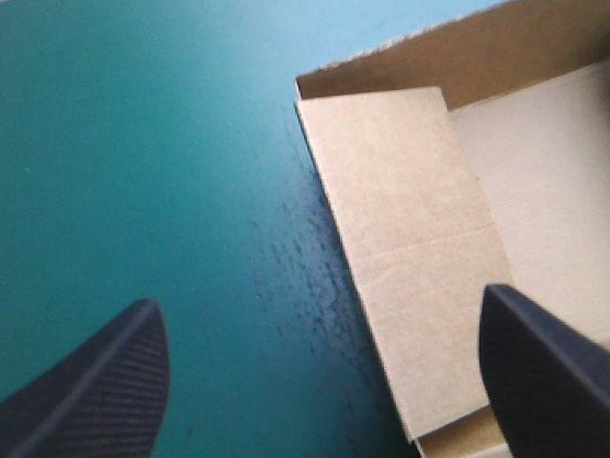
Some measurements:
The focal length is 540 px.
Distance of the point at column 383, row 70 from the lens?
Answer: 31.7 centimeters or so.
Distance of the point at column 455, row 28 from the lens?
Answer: 29.9 centimeters or so.
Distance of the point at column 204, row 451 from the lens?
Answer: 37.2 centimeters or so.
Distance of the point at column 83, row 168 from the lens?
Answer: 41.7 centimeters or so.
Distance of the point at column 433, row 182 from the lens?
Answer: 30.5 centimeters or so.
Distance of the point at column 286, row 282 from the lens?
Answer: 38.4 centimeters or so.
